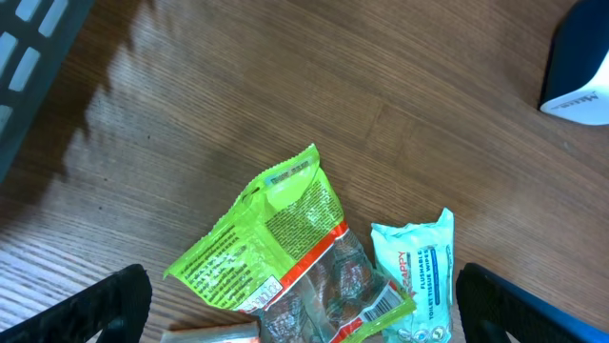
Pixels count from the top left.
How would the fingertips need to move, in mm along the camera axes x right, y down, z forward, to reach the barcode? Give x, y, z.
(71, 73, 160)

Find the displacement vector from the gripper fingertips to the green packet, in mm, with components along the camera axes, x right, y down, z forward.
(-19, 35, 129)

